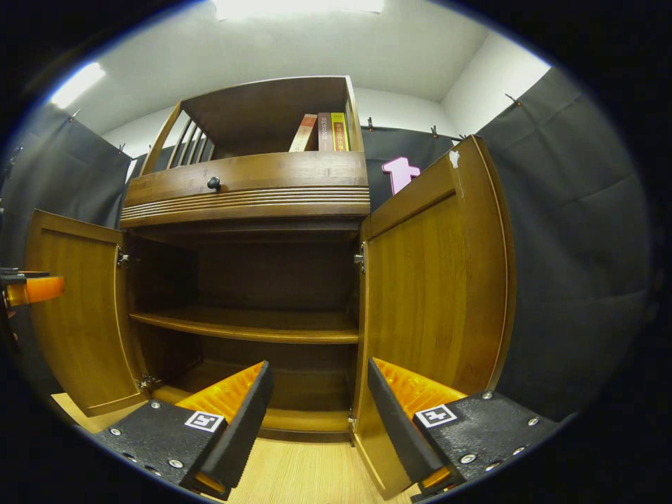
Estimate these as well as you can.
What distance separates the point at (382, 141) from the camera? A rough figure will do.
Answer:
113 cm
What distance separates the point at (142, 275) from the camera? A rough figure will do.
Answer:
46 cm
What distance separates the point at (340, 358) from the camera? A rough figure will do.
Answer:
81 cm
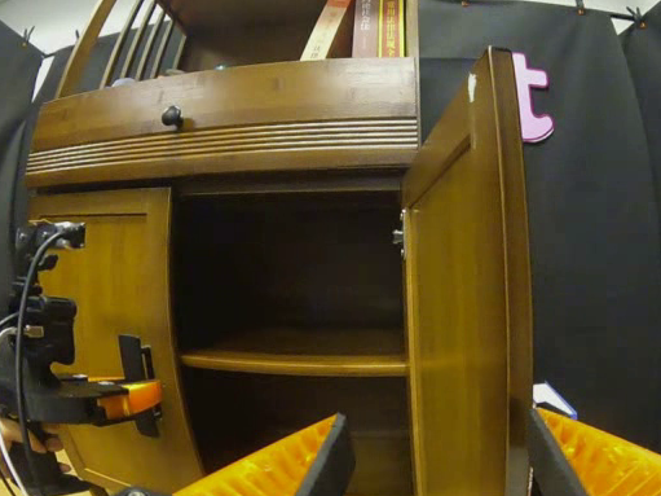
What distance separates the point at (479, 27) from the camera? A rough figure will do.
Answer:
106 cm
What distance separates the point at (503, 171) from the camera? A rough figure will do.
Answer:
15 cm
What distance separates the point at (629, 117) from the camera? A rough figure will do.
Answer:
89 cm
